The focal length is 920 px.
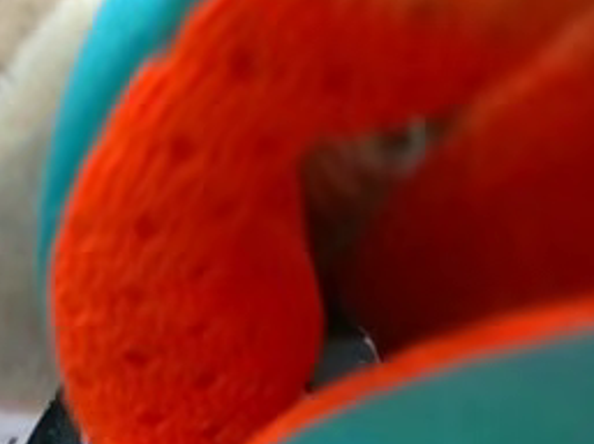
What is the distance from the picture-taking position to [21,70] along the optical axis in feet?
0.26

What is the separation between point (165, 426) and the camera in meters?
0.06

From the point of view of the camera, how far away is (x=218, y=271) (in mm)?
58

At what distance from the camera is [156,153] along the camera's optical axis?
56 millimetres

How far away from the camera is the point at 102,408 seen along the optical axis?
0.194 ft

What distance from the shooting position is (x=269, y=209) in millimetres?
59

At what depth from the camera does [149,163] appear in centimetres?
5.6

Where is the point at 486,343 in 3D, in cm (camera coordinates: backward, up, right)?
(-5.3, -0.7, 1.0)

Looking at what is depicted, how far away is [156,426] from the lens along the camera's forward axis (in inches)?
2.36

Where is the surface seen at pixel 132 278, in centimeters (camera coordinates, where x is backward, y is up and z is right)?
(-5.7, -0.4, -1.0)

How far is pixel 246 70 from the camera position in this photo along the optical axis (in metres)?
0.06

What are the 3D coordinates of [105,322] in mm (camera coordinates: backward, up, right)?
(-57, -6, -12)
